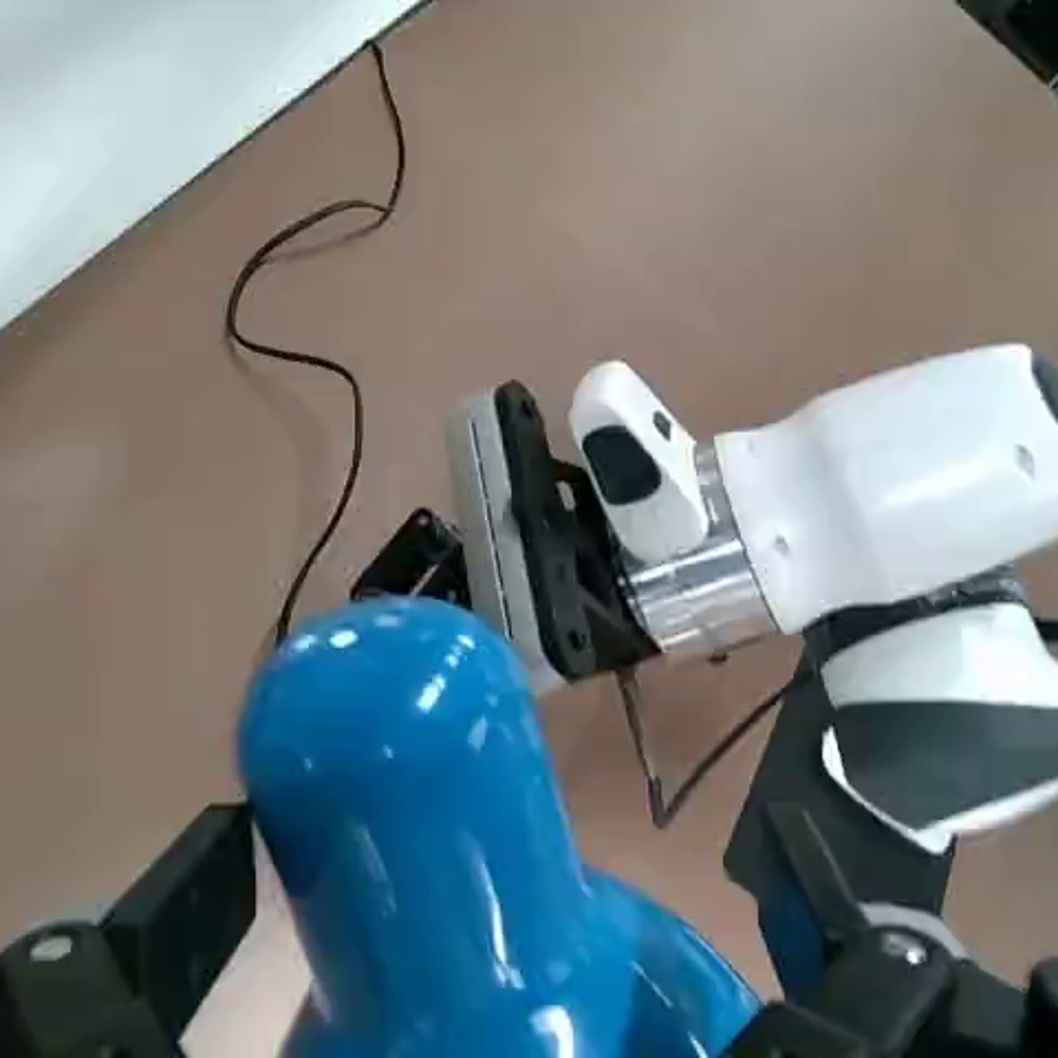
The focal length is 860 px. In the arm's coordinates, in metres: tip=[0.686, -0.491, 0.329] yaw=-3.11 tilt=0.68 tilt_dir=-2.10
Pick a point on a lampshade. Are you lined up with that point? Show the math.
Lampshade: pixel (411, 794)
Spot straight below the gripper: (514, 818)
Error right in the picture: about -0.026 m
Error up in the picture: about -0.001 m
Picture right, in the arm's axes = (cos(yaw), sin(yaw)) = (cos(-3.11), sin(-3.11)) = (-1.000, -0.032)
Picture up, in the arm's axes = (-sin(yaw), cos(yaw)) = (0.032, -1.000)
Move = error right * picture right + error up * picture up = -0.026 * (-1.000, -0.032) + (-0.001) * (0.032, -1.000) = (0.026, 0.002) m
New position = tip + move = (0.686, -0.491) + (0.026, 0.002) = (0.712, -0.489) m
Length of the move = sqrt(0.026^2 + 0.002^2) = 0.026 m
Lined up (within 0.02 m)? 0.026 >= 0.02, so no
